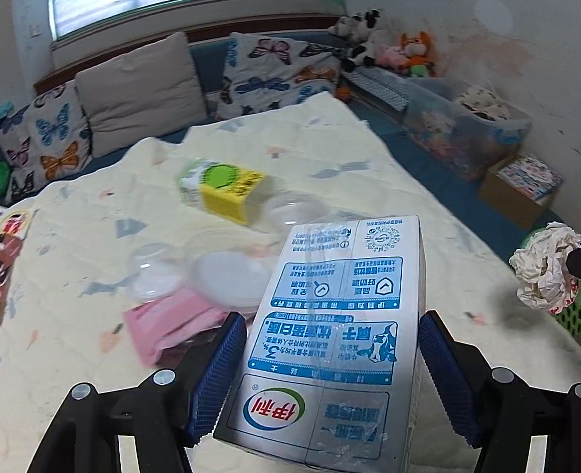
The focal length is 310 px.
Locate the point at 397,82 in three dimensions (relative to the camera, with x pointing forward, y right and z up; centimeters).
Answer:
(118.4, 45.5, 68.9)

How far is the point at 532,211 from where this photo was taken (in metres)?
0.685

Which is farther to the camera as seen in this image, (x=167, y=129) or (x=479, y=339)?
(x=167, y=129)

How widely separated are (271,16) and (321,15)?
1.135ft

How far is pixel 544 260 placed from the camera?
5.92 inches

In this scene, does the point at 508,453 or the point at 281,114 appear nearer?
the point at 508,453

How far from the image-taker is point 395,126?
3.991 ft

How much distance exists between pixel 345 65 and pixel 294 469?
5.516 ft

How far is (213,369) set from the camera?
84 mm

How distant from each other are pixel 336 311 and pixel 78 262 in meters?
0.351

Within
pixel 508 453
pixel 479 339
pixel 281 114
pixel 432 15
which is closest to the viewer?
pixel 508 453

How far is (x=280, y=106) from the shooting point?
1332 mm

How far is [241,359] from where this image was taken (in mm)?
107

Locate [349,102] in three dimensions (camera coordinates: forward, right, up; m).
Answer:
(1.446, 0.287, 0.687)

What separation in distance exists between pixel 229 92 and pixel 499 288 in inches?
56.44

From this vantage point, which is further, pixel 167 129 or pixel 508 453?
pixel 167 129

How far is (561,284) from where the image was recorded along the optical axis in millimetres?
141

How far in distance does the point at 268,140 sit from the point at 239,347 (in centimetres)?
42.0

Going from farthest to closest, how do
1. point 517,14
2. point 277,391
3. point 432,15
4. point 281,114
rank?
point 432,15 > point 517,14 > point 281,114 > point 277,391

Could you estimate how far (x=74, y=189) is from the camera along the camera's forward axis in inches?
17.09

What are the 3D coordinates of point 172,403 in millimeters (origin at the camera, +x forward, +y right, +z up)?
(69, -33, -43)

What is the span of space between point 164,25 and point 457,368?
236.4 centimetres

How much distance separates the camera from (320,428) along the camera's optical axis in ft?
0.263
